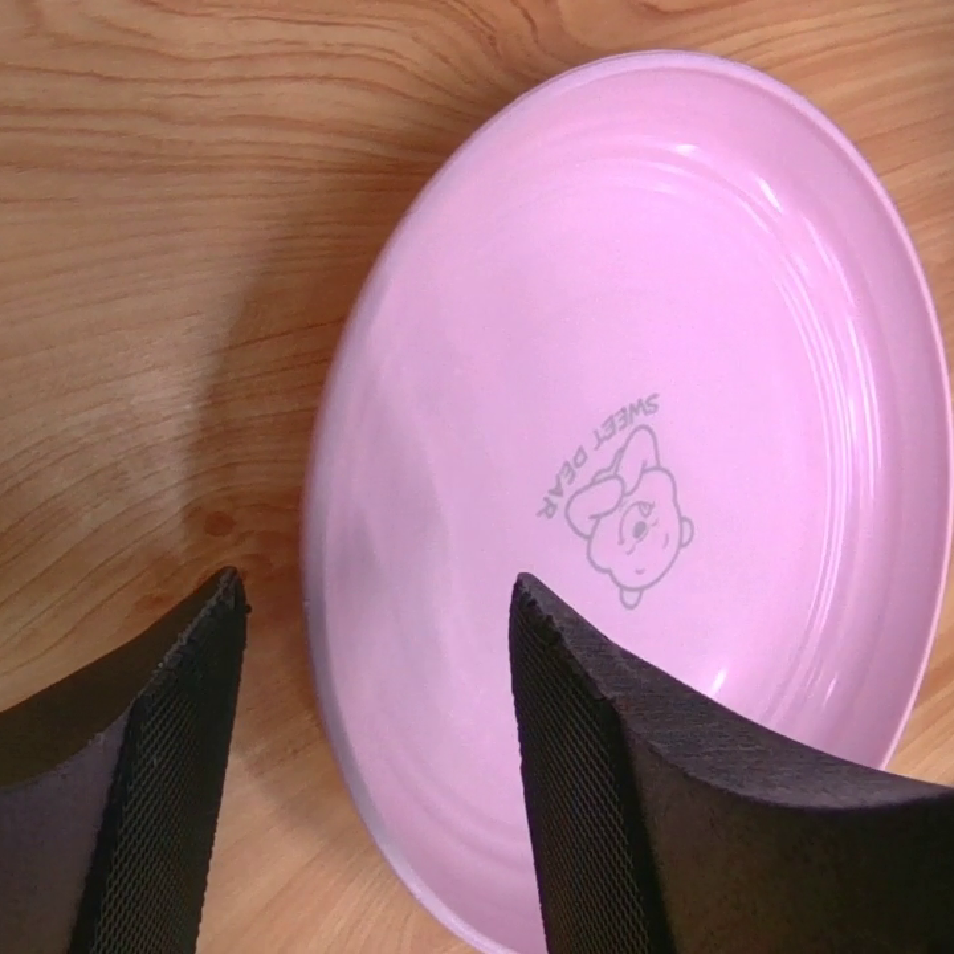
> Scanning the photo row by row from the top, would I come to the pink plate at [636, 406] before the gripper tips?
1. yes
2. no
1. yes
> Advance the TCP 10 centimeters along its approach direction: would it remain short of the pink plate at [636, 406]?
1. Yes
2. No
2. No
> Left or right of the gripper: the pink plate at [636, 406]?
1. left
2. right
2. right
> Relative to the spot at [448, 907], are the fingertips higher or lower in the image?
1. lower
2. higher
2. higher
